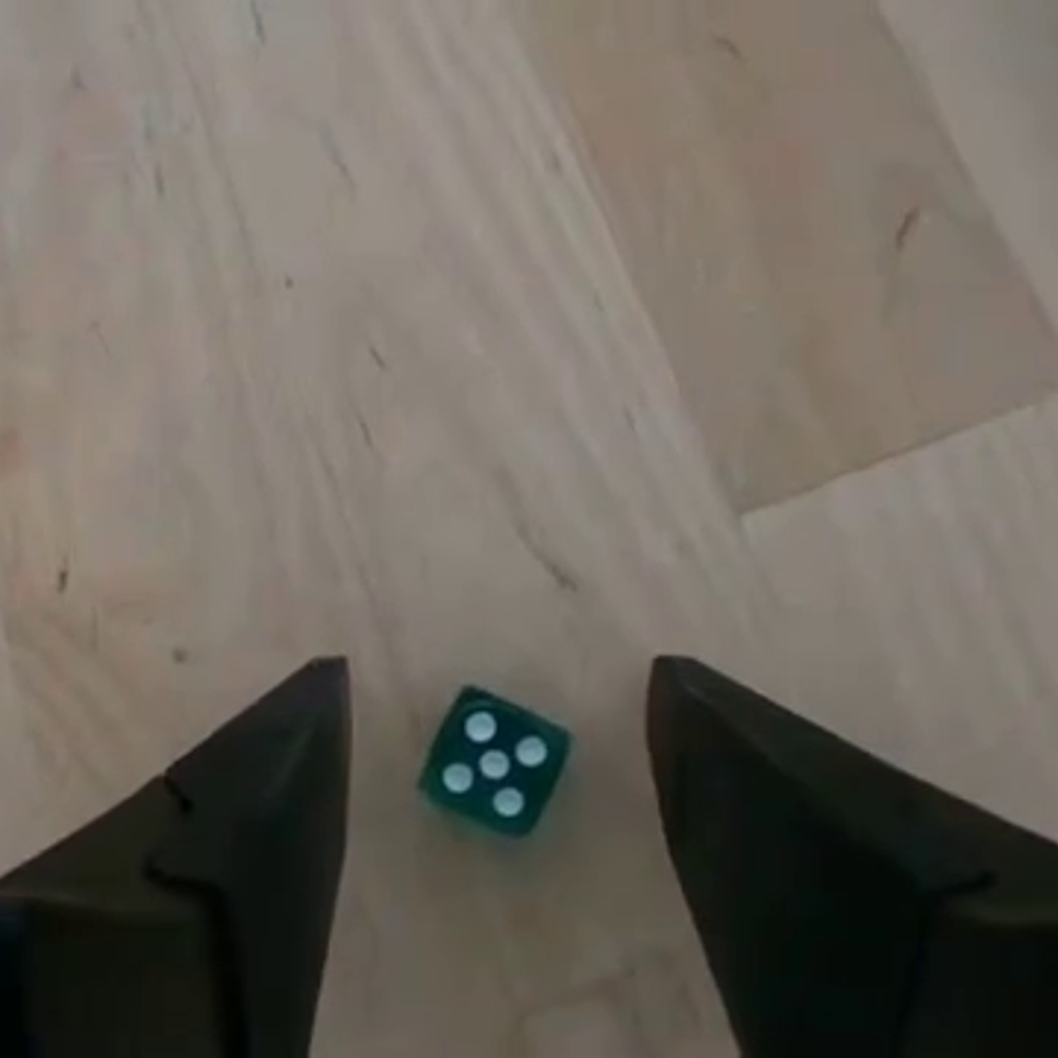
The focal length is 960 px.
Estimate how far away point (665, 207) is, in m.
0.125
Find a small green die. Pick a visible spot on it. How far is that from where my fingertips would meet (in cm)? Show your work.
Where the fingertips would meet: at (496, 695), depth ≈ 10.9 cm
Small green die: at (501, 747), depth ≈ 11.0 cm
Forward = object depth - fingertip depth = 11.0 - 10.9 = 0.1 cm
Right of the fingertips ≈ 0.1 cm
Down from the fingertips ≈ 0.6 cm
Distance = sqrt(forward^2 + right^2 + down^2) = sqrt(0.1^2 + 0.1^2 + 0.6^2) = 0.6 cm
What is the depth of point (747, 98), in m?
0.127
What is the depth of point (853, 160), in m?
0.124
